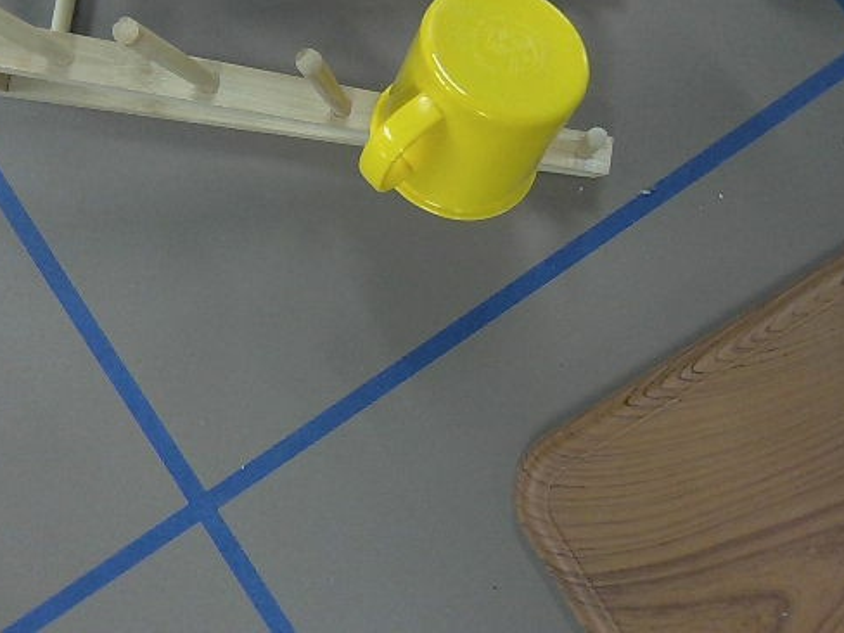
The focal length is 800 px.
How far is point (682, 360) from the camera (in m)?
0.38
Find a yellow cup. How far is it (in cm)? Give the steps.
Pixel: (490, 83)
Edge pixels: (404, 63), (549, 141)
Size in the image = √((549 - 404)² + (141 - 63)²) = 165 px
Actual size ≈ 6.1 cm
Depth = focal length · actual size / size in the image = 800 · 6.1 / 165 = 29.6 cm
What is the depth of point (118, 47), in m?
0.33
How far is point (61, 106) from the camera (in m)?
0.41
